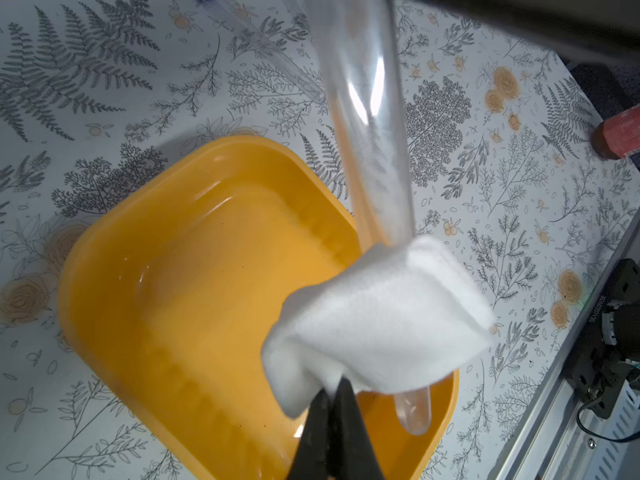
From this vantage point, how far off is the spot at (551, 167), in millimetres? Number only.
358
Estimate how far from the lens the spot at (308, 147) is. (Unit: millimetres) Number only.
269
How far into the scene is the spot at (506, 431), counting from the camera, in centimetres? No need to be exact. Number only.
27
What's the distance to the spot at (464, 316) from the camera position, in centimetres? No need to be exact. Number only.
8
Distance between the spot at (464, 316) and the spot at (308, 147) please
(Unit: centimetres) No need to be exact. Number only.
22
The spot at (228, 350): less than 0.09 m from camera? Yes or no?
no
